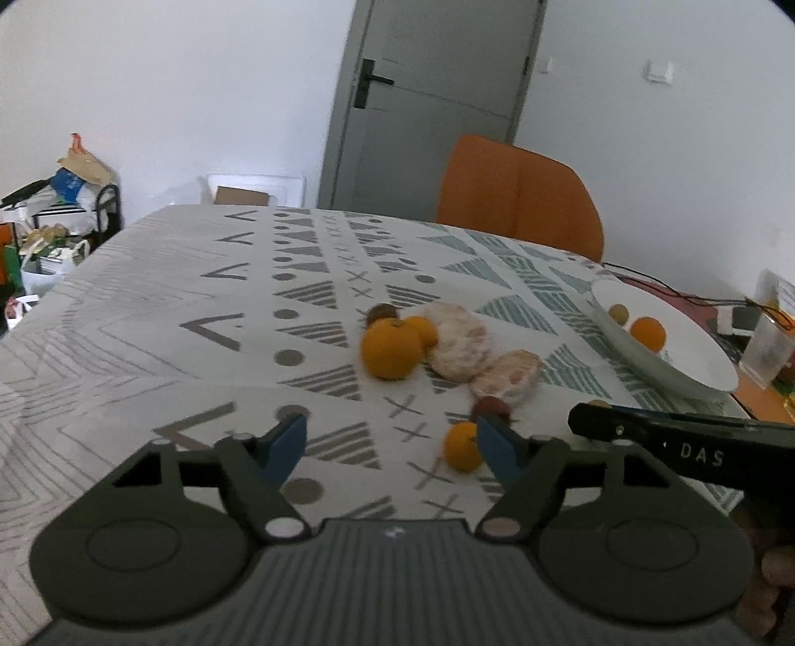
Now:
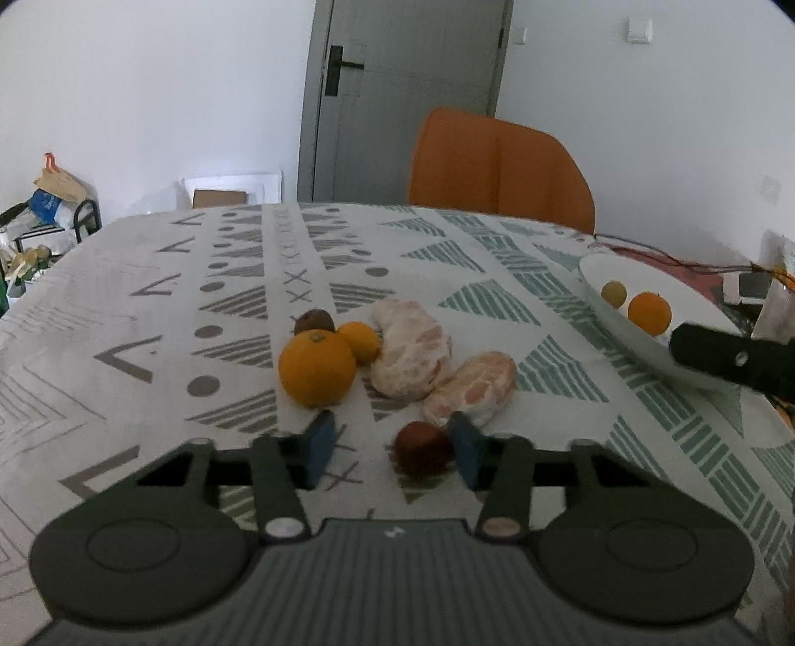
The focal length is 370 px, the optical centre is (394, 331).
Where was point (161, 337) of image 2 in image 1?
[243, 314]
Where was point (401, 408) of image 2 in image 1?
[454, 387]
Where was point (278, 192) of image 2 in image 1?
[300, 196]
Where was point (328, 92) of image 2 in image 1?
[357, 104]
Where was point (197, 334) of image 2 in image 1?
[276, 315]
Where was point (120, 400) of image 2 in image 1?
[211, 364]
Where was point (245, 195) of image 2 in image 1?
[267, 196]
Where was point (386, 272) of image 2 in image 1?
[433, 280]
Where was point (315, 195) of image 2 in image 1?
[335, 203]
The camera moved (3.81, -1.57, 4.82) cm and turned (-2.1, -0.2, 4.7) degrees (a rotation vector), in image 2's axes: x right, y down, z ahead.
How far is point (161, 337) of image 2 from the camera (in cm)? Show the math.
In image 1: (243, 314)
Lens distortion: too large to triangulate
Depth ~ 19.9 cm
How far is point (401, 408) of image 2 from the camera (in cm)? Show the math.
In image 1: (454, 387)
Lens distortion: small
With the camera's turn undone = (454, 387) rotated by (2.1, 0.2, -4.7) degrees = (459, 368)
Shift in x = 459 - 401 = 58 px
Pixels from centre = 459 - 394 = 65 px
Depth = (focal length * move right - pixels from centre * move ahead) / shift = (370 * 3.81 - 65 * 4.82) / 58 = (1409.7 - 313.3) / 58 = 1096.4 / 58 = 18.9 cm
